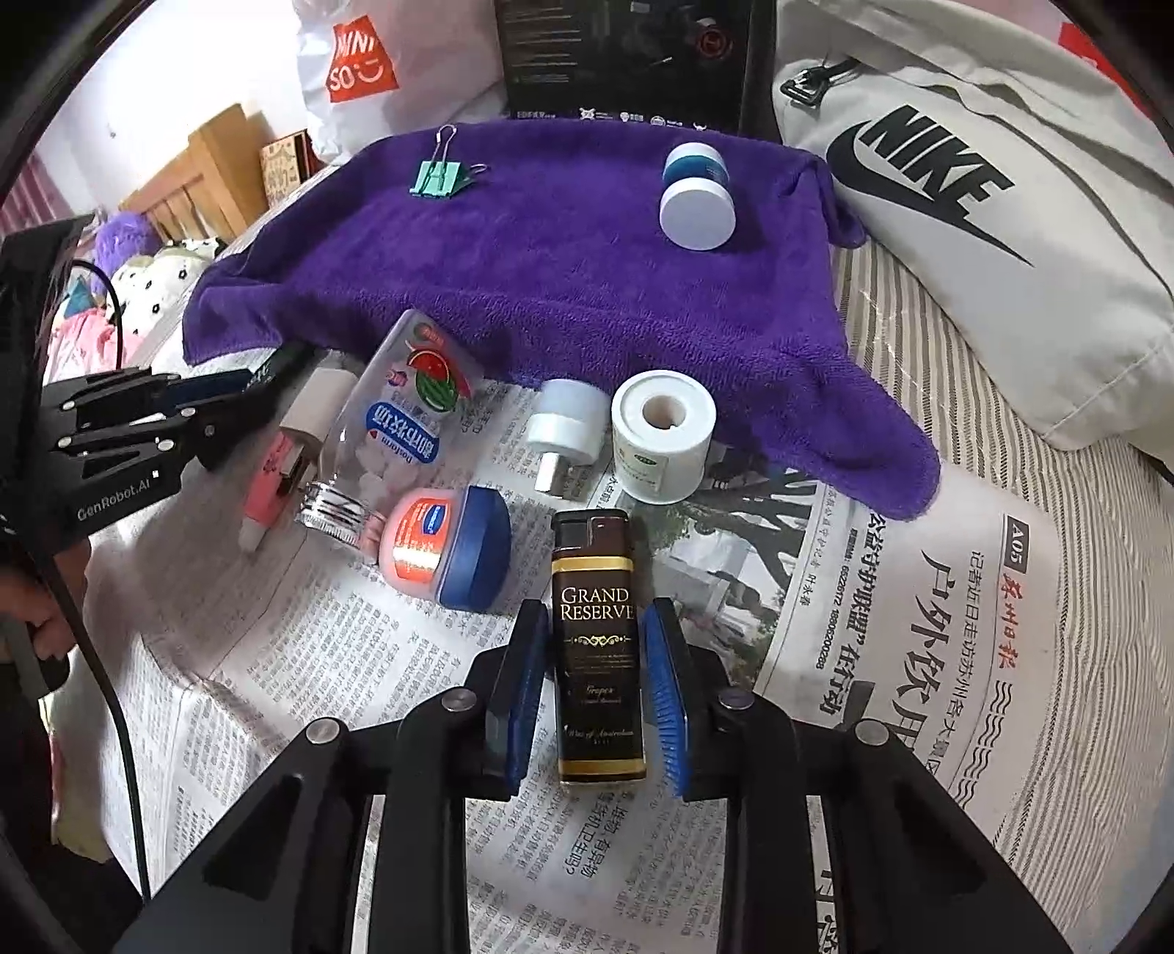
> Assuming the white cap located at (698, 220) stays put, should the white tape roll located at (662, 415) be carried down or up in the picture to reach it?
Up.
> In terms of width, is the white tape roll located at (662, 415) larger than 0.063 m?
No.
